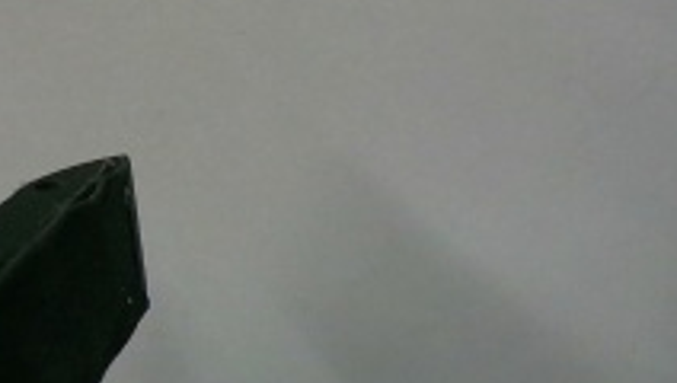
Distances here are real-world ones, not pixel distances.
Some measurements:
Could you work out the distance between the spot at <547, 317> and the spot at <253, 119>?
74 mm.
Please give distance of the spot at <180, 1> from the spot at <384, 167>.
78 mm.
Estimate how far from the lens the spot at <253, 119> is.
151 mm.
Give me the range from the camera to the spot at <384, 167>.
135 mm.
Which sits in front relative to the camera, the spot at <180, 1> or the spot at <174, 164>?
The spot at <174, 164>.
